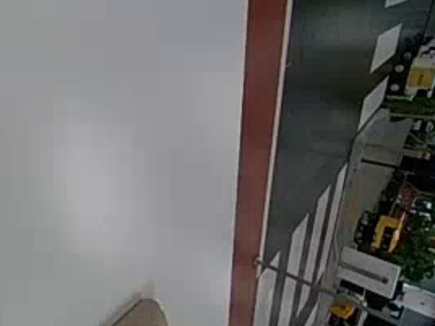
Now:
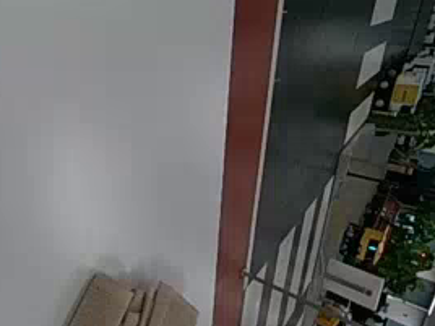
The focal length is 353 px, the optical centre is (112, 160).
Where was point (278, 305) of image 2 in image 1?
[292, 293]
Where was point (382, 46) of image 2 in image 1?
[396, 28]
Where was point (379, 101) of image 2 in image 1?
[393, 85]
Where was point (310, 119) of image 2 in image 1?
[323, 105]
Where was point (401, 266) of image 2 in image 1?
[418, 254]
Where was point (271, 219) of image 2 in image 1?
[284, 207]
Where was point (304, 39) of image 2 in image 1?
[315, 23]
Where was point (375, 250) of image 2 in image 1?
[391, 238]
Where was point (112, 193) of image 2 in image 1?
[133, 166]
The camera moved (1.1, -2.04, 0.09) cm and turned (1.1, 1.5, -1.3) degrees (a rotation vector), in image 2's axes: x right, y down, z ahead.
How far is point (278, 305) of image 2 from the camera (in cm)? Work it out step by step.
Match in image 1: (292, 293)
Lens distortion: small
Without the rotation = (292, 293) rotated by (-1.1, -1.5, 1.3) degrees = (279, 303)
Shift in y = 303 - 305 = -2 px, too small to triangulate
Depth ~ 465.6 cm
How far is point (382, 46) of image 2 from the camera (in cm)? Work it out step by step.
Match in image 1: (396, 28)
Lens distortion: too large to triangulate
Depth ~ 612.4 cm
